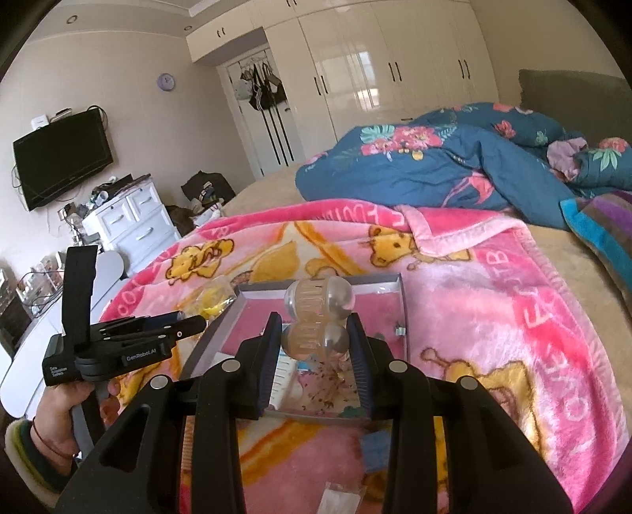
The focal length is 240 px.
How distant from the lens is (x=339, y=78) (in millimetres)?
1993

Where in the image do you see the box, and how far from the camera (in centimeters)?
(402, 300), 32.7 centimeters

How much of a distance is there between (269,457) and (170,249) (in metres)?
0.691

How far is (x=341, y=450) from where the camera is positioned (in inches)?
7.77

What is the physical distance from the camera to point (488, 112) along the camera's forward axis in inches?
27.23

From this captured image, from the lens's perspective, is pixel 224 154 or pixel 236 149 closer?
pixel 224 154

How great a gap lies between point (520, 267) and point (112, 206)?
178.8cm

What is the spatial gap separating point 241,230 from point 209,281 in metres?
0.207

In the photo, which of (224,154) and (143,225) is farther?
(224,154)

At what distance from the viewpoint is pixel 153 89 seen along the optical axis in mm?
1539

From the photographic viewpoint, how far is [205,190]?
2024mm

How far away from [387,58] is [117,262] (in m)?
2.871

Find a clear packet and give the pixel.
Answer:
(339,498)

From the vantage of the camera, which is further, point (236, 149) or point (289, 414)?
point (236, 149)

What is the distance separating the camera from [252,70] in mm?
2465

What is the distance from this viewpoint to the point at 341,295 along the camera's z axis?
12.4 cm

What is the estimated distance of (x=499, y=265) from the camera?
1.121 feet

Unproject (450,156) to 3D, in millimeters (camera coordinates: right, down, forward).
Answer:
(322, -245, 472)

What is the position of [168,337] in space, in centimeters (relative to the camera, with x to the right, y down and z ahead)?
(-12.1, 6.5, 16.7)

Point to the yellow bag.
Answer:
(215,302)
